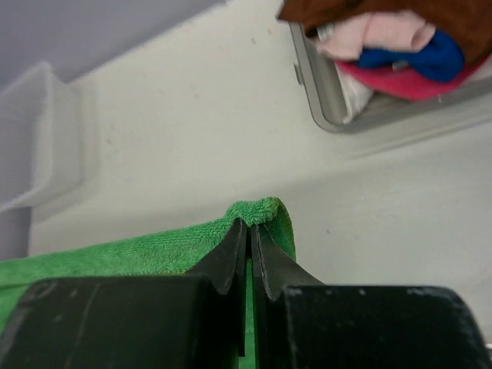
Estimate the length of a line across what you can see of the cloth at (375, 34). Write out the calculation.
Real size ≈ 16.0 cm
Endpoints: (315, 42), (434, 27)
Apparent size = √((434 − 315)² + (42 − 27)²) = 120 px
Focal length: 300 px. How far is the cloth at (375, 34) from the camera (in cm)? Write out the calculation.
Depth = focal length × real size ÷ apparent size = 300 × 16.0 ÷ 120 = 40.0 cm
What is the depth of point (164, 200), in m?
0.63
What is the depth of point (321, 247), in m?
0.47
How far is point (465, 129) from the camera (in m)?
0.42
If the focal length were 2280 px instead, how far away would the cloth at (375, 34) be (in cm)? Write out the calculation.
Depth = focal length × real size ÷ apparent size = 2280 × 16.0 ÷ 120 = 304.0 cm
